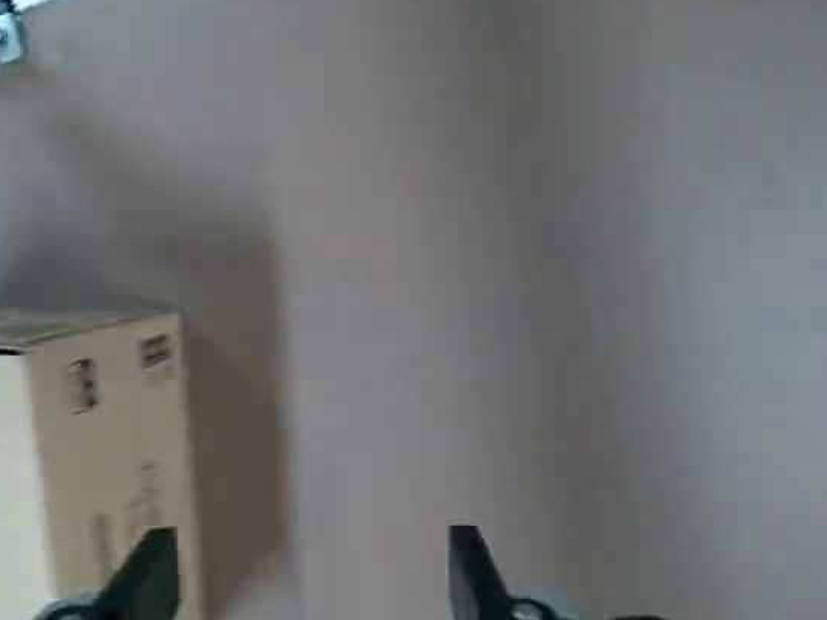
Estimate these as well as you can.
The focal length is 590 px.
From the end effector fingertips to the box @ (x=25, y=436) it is 30.3 cm.
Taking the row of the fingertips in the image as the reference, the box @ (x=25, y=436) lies above it.
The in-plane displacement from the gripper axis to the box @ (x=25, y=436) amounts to 20.4 cm to the left and 3.8 cm down.
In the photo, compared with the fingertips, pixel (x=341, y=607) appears lower.
